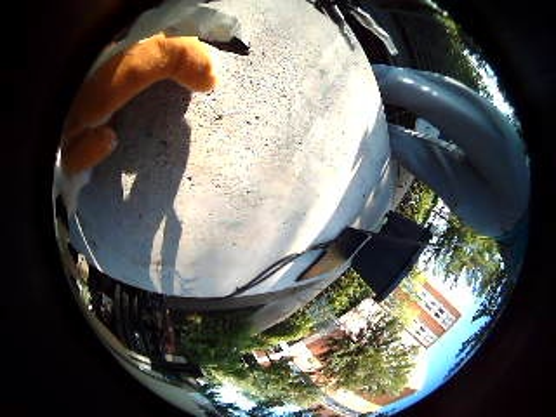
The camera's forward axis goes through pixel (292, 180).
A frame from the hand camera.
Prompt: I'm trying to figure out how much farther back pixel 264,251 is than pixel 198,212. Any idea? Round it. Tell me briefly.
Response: Just about 4 inches.

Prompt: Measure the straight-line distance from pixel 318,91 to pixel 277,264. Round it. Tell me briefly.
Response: Roughly 12 inches.

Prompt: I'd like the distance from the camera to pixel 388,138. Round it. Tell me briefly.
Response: Approximately 11 inches.

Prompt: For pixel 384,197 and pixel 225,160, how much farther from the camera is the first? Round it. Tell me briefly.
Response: Close to 15 inches.

